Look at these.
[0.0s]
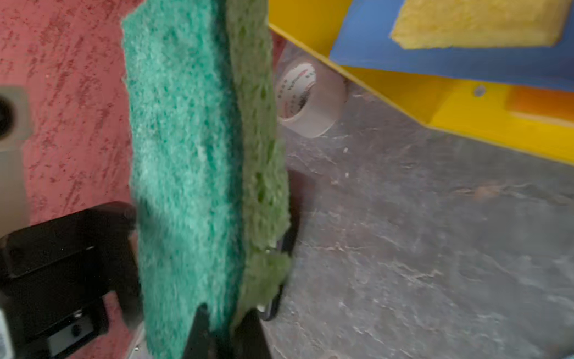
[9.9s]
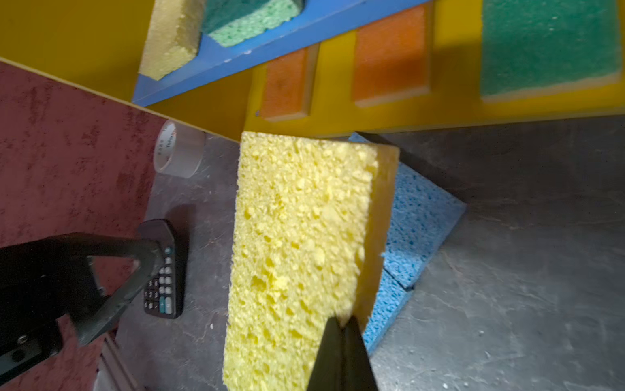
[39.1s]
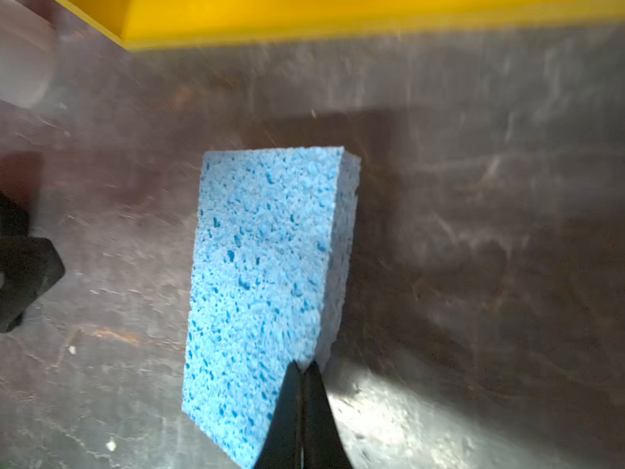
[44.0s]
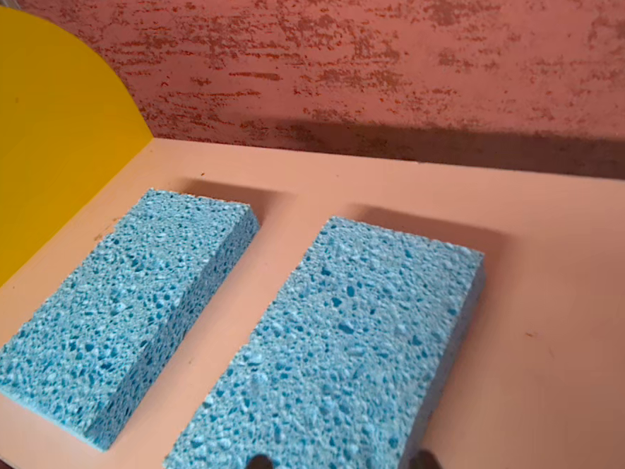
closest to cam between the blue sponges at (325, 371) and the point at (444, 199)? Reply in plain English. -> Pretty sure it's the blue sponges at (325, 371).
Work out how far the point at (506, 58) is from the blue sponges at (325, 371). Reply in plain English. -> Best guess: 0.263 metres.
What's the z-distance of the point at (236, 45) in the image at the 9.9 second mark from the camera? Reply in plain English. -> About 0.166 metres.
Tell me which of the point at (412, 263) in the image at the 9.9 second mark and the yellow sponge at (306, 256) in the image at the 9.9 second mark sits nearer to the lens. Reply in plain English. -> Pretty sure it's the yellow sponge at (306, 256) in the image at the 9.9 second mark.
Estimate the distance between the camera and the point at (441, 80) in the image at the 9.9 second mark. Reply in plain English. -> Roughly 0.207 metres from the viewpoint.
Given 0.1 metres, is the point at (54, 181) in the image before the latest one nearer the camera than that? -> No.
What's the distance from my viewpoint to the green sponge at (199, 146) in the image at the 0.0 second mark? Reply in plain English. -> I'd estimate 0.082 metres.
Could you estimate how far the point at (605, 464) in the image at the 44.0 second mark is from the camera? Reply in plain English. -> 0.143 metres or so.
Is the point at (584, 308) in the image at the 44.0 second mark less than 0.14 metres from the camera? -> No.
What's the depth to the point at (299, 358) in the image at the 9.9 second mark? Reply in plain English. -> It's roughly 0.107 metres from the lens.
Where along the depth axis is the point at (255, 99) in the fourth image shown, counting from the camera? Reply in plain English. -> 0.494 metres.
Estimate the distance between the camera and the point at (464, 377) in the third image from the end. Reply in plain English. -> It's 0.184 metres away.
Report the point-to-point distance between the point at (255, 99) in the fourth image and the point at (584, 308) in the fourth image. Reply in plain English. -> I'd say 0.388 metres.
